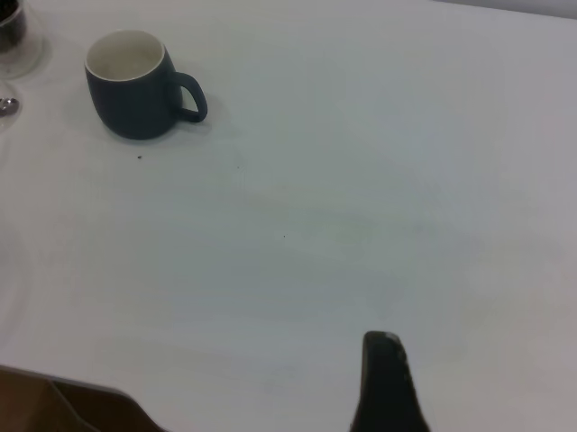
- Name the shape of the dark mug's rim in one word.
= Round
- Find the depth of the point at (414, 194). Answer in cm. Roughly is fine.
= 57
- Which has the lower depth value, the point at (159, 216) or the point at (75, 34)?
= point at (159, 216)
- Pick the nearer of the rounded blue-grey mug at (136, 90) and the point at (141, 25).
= rounded blue-grey mug at (136, 90)
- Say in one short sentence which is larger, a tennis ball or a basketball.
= A basketball is larger than a tennis ball.
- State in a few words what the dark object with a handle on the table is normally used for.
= Holding hot drinks
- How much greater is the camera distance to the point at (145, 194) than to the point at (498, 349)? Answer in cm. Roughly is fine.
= 9
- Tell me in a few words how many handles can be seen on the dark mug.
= One handle
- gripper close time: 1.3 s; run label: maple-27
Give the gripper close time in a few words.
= 1.3 s
